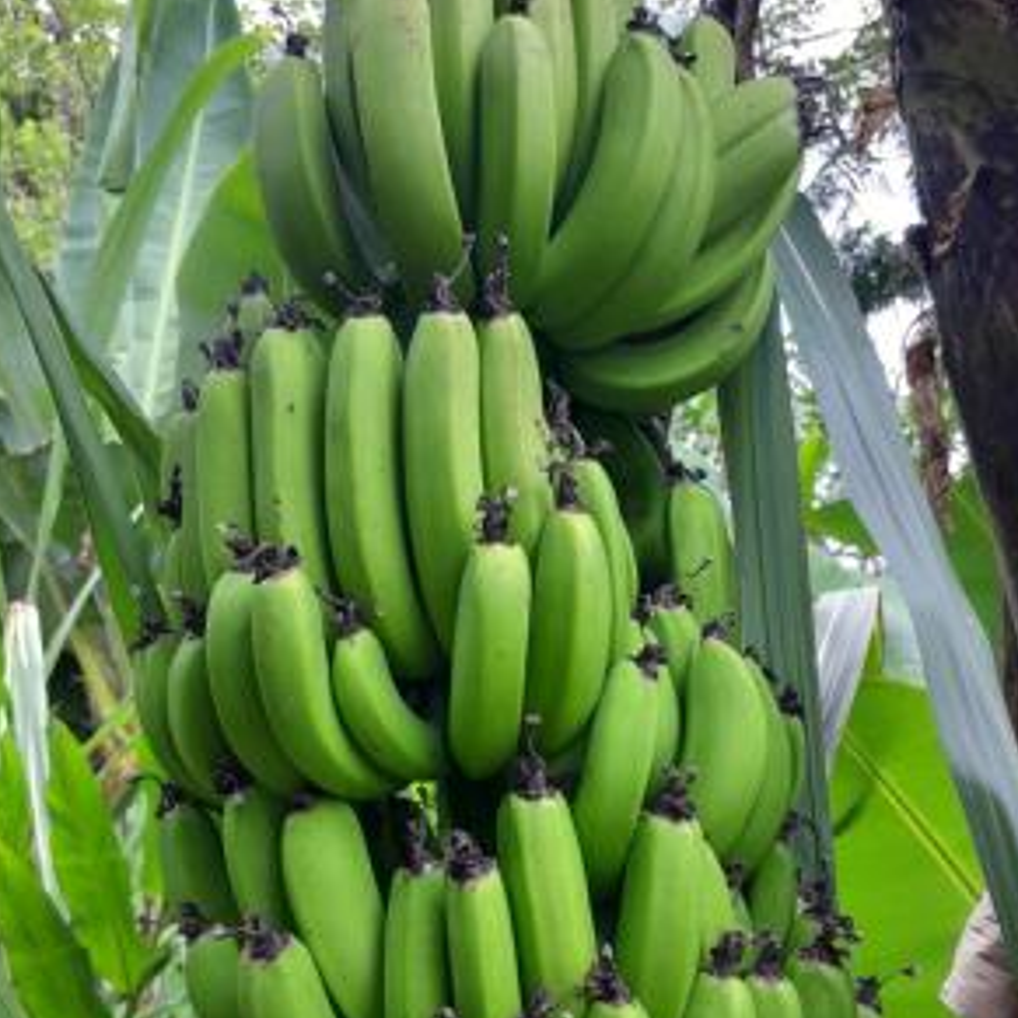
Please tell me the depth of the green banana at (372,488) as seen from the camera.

47.4 in.

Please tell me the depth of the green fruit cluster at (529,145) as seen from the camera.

48.3 in.

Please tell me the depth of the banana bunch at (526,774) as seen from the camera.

46.1 in.

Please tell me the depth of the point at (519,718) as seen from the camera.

46.8 in.

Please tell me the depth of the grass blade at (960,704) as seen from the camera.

46.1 in.

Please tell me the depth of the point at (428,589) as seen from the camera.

47.6 in.

